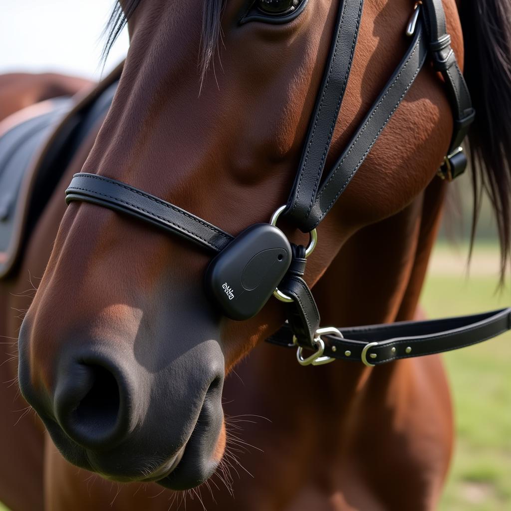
**Question:** To grasp the black tracker device at (248, 270), what opening width is needed in cm? Digits only.
**Answer:** 4.8

**Question:** The black tracker device at (248, 270) — real length in cm? Digits only.
**Answer:** 7.5

**Question:** how far away is the black tracker device at (248, 270) from the camera in this shot
I need it in cm. Digits only.
**Answer:** 72.5

